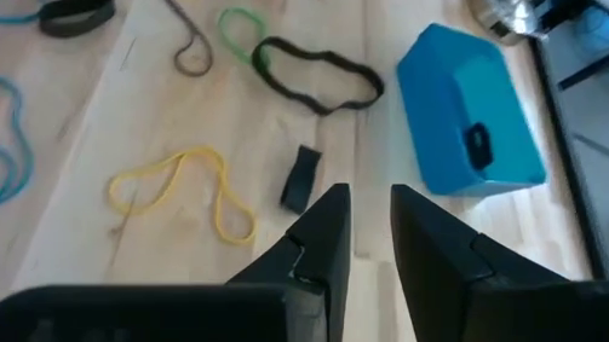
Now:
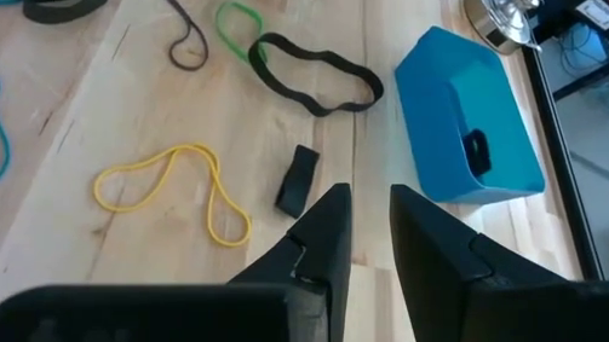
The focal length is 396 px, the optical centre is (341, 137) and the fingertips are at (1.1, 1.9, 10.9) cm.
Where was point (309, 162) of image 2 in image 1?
[311, 162]
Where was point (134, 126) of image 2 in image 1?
[144, 132]
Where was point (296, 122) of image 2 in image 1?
[298, 122]
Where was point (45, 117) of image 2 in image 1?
[61, 128]
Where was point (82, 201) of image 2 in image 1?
[99, 204]
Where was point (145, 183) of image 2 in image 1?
[157, 185]
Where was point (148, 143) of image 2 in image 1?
[158, 147]
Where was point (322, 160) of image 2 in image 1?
[324, 158]
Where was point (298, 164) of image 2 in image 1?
[301, 164]
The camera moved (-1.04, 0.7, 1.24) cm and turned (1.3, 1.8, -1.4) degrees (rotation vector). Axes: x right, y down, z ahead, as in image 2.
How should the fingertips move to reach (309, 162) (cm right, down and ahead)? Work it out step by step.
Match in image 1: (311, 162)
Lens distortion: small, but the point shifts too little to triangulate reliably
Depth ≈ 32.3 cm
Right of the camera = (x − centre x) × depth / focal length = (309 − 341) × 32.3 / 396 = -2.6 cm
Down from the camera = (y − centre y) × depth / focal length = (162 − 137) × 32.3 / 396 = 2.0 cm
From the fingertips = (right, down, depth) − fingertips = (-2.6, 2.0, 32.3) − (1.1, 1.9, 10.9) = (-3.7, 0.1, 21.4) cm
Is that point where the fingertips would close? no
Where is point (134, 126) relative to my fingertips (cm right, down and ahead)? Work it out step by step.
Match in image 1: (144, 132)
Lens distortion: small
With the camera's turn undone = (144, 132) rotated by (-1.3, -1.8, 1.4) degrees = (128, 136)
Parallax in y = 136 − 126 = 10 px
Pixels from centre = 136 − 137 = -1 px
Depth = (focal length × move down − pixels from centre × move ahead) / parallax = (396 × 0.7 − (-1) × 1.24) / 10 = (277.2 − (-1.24)) / 10 = 278.44 / 10 = 27.8 cm
Right of the camera ≈ -14.7 cm
Down from the camera ≈ -0.8 cm
From the fingertips = (right, down, depth) − fingertips = (-14.7, -0.8, 27.8) − (1.1, 1.9, 10.9) = (-15.8, -2.7, 16.9) cm
Is that point where the fingertips would close? no
